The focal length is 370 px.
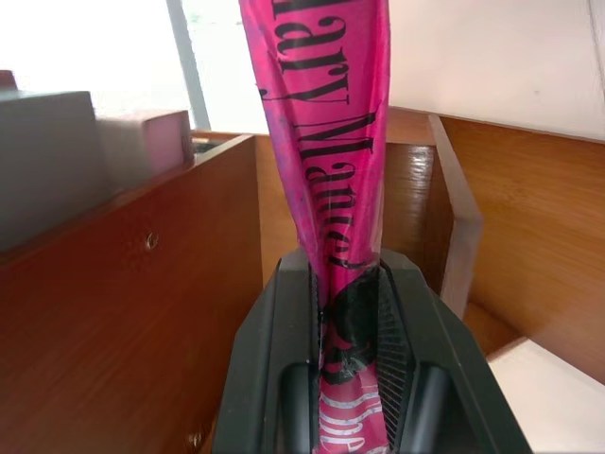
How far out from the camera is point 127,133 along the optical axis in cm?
14.1

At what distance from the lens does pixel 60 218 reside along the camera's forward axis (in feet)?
0.382

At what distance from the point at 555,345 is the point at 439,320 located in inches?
11.33

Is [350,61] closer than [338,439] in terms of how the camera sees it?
Yes

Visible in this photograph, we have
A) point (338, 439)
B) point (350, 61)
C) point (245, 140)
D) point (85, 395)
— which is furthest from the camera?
point (245, 140)

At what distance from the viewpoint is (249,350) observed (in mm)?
63

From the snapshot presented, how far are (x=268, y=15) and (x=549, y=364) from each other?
1.118ft

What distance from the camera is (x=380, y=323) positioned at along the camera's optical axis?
0.080 metres

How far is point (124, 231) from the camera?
13.1 centimetres

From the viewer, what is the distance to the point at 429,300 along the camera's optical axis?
0.235 ft

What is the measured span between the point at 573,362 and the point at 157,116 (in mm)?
326

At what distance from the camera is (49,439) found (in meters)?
0.110

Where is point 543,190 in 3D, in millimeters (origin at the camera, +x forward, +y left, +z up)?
(264, -171, 27)

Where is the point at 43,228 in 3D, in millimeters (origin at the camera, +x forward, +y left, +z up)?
(111, 79, 0)

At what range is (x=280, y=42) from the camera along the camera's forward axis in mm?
62

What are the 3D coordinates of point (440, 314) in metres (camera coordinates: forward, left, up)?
(0.068, -0.025, -0.016)

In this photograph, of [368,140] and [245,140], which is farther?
[245,140]

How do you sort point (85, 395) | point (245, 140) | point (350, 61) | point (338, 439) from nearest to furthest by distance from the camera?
point (350, 61) → point (338, 439) → point (85, 395) → point (245, 140)

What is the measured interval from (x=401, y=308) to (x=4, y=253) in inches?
4.03

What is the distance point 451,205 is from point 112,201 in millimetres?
119

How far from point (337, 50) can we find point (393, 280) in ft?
0.148

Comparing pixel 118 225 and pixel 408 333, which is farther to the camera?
pixel 118 225

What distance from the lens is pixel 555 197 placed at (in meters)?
0.258
